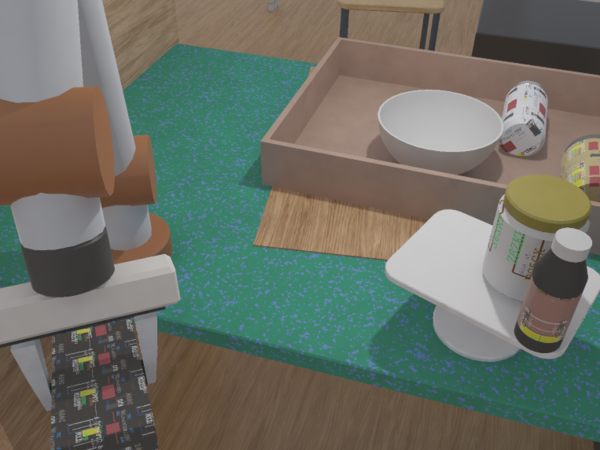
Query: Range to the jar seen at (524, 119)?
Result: 38.1 in
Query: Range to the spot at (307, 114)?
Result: 42.3 in
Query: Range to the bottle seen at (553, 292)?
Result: 21.5 in
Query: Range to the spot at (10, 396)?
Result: 40.7 in
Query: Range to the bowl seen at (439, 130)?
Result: 40.6 in
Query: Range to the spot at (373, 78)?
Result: 47.7 in
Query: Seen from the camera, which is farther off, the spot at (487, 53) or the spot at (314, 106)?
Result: The spot at (487, 53)
